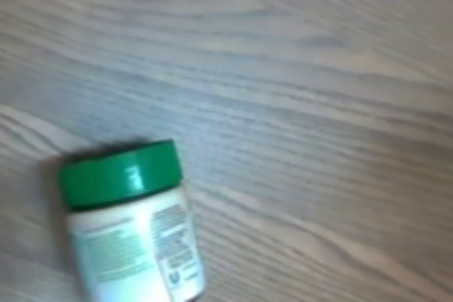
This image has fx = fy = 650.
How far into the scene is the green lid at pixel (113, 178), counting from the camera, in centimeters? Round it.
about 33cm
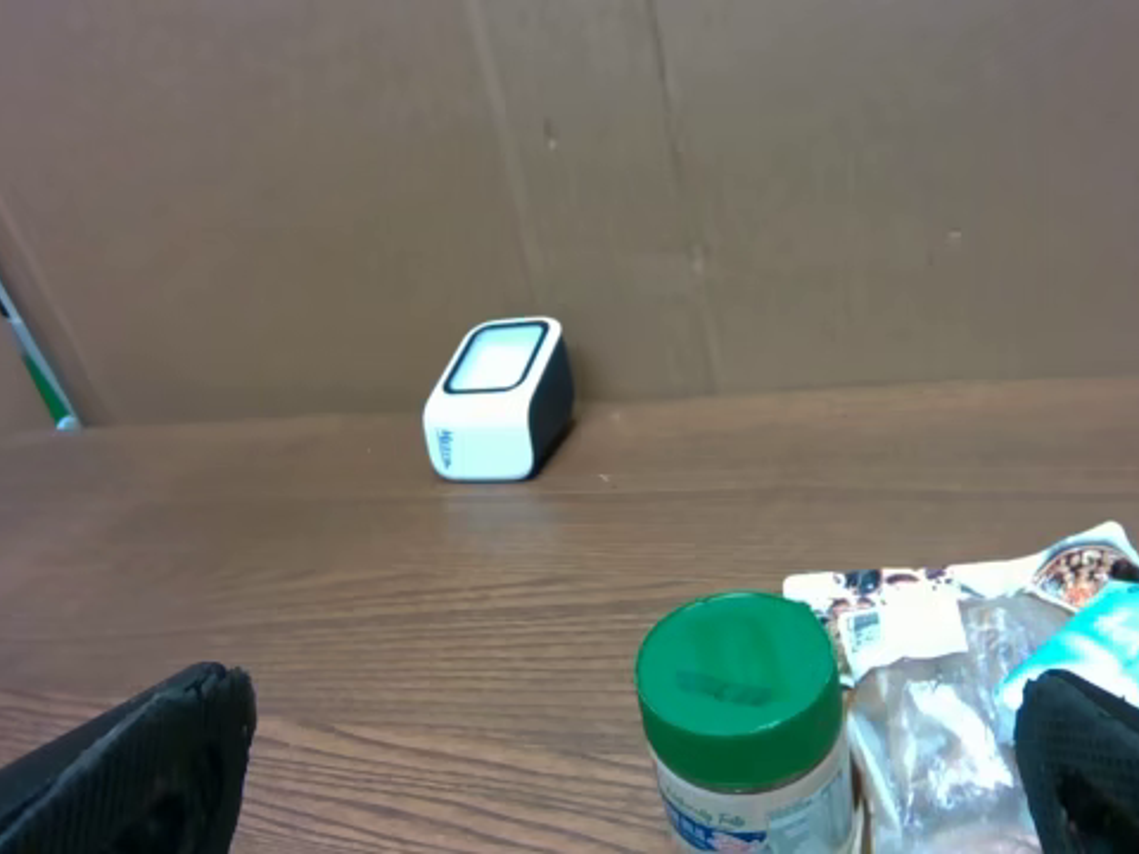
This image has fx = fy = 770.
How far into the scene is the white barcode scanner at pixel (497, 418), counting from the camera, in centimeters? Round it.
about 56cm
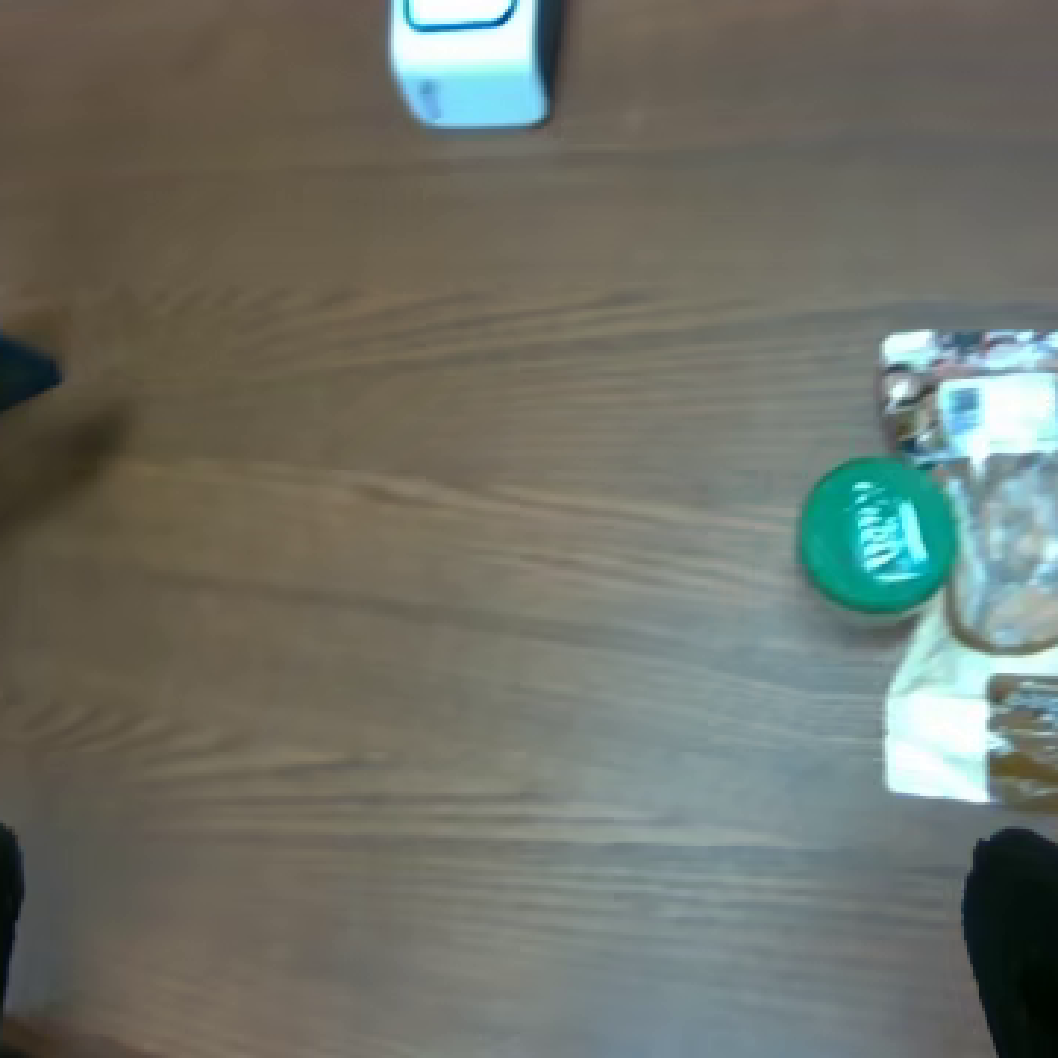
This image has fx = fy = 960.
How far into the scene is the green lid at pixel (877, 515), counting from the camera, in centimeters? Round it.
about 40cm
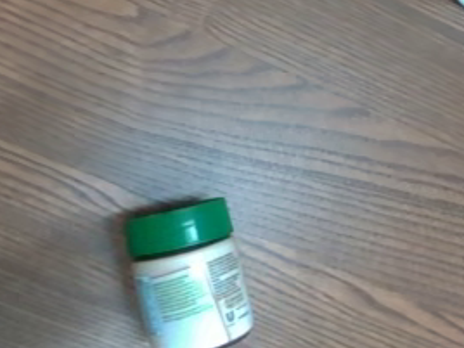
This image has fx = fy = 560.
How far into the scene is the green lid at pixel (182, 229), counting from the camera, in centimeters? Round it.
about 33cm
